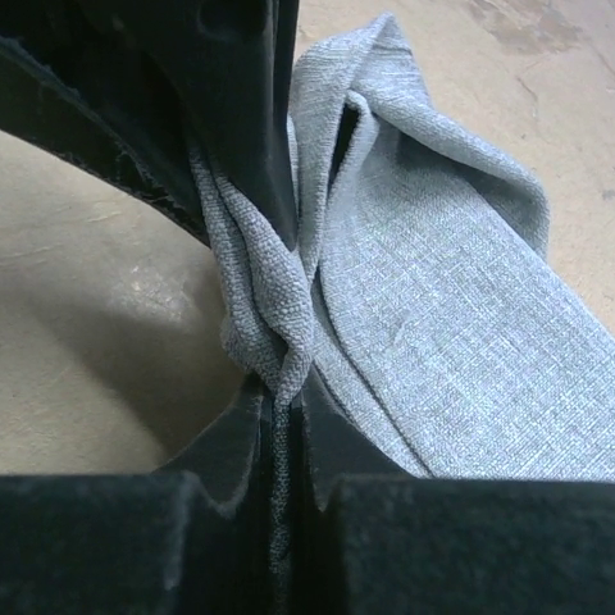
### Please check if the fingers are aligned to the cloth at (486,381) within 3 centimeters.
no

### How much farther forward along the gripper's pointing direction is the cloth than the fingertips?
0.7 centimeters

